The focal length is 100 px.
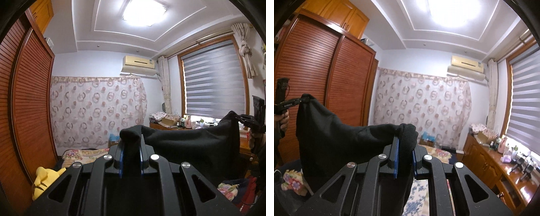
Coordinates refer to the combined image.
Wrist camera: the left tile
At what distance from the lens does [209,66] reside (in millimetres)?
1396

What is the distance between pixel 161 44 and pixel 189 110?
1.607m

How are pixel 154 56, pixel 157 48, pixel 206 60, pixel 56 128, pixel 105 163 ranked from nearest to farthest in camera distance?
pixel 105 163 < pixel 206 60 < pixel 56 128 < pixel 157 48 < pixel 154 56

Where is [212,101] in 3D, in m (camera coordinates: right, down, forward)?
(1.466, -0.172, 1.454)

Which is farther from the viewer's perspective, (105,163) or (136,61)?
(136,61)

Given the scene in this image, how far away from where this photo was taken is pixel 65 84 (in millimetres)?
1769

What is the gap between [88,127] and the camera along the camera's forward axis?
6.639ft

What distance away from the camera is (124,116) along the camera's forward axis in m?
2.332

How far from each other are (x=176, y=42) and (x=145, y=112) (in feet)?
5.870

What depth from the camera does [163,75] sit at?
7.719 feet

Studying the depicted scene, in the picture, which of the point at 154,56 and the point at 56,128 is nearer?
the point at 56,128

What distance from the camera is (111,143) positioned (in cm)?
207.0

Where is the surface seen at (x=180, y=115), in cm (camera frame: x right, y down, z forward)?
(110.2, 10.5, 214.4)

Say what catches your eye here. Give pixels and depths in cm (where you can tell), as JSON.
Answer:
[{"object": "black garment", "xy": [191, 142]}, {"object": "bed", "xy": [79, 154], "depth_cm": 121.7}]

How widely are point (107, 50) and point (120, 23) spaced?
94.3 centimetres

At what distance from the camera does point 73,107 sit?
1.874 m

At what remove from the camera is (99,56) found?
80.32 inches

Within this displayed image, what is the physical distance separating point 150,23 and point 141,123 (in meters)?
2.137
